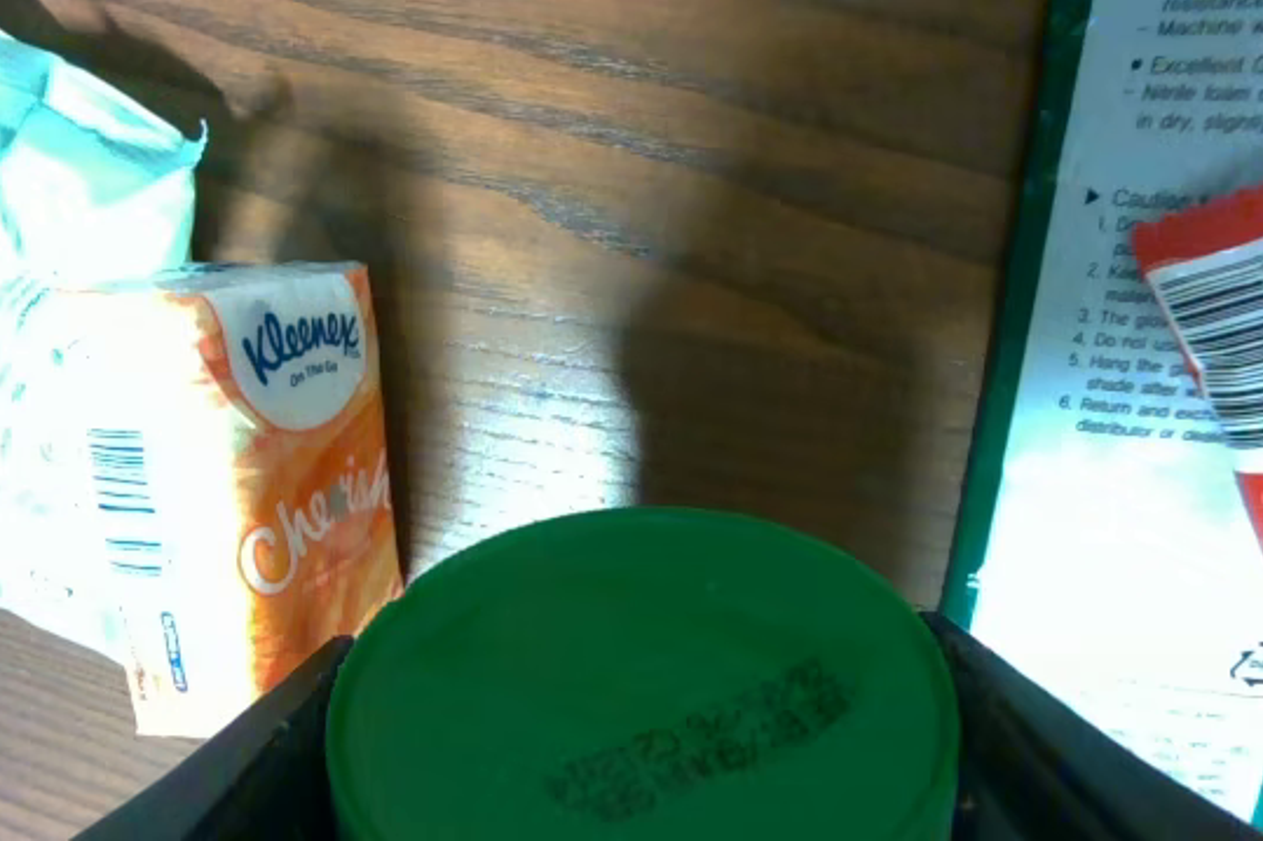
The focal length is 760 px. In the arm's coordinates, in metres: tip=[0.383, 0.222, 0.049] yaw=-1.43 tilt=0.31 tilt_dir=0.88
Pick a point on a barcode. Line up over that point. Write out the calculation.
Barcode: pixel (1231, 293)
Spot straight below the gripper: (685, 537)
Offset right in the picture ≈ 0.078 m
Offset up in the picture ≈ 0.050 m
Picture right, in the arm's axes = (cos(yaw), sin(yaw)) = (cos(-1.43), sin(-1.43)) = (0.140, -0.990)
Picture up, in the arm's axes = (-sin(yaw), cos(yaw)) = (0.990, 0.140)
Move = offset right × picture right + offset up × picture up = 0.078 × (0.140, -0.990) + 0.050 × (0.990, 0.140) = (0.060, -0.070) m
Goal = tip + move = (0.383, 0.222) + (0.060, -0.070) = (0.443, 0.152) m
Distance to move = √(0.060² + (-0.070)²) = 0.092 m
Lined up to begin with (within 0.02 m)? 0.092 ≥ 0.02, so no
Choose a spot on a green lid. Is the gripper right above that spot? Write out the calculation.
Green lid: pixel (654, 675)
Spot straight below the gripper: (685, 537)
Offset right in the picture ≈ 0.007 m, after correcting for the viewing angle (in raw pixels, the point is left of the landing spot)
Offset up in the picture ≈ 0.012 m, after correcting for the viewing angle (in raw pixels, the point is below the landing spot)
Picture right, in the arm's axes = (cos(yaw), sin(yaw)) = (cos(-1.43), sin(-1.43)) = (0.140, -0.990)
Picture up, in the arm's axes = (-sin(yaw), cos(yaw)) = (0.990, 0.140)
Move = offset right × picture right + offset up × picture up = 0.007 × (0.140, -0.990) + 0.012 × (0.990, 0.140) = (0.013, -0.005) m
Goal = tip + move = (0.383, 0.222) + (0.013, -0.005) = (0.396, 0.217) m
Distance to move = √(0.013² + (-0.005)²) = 0.014 m
Lined up (within 0.02 m)? 0.014 < 0.02, so yes
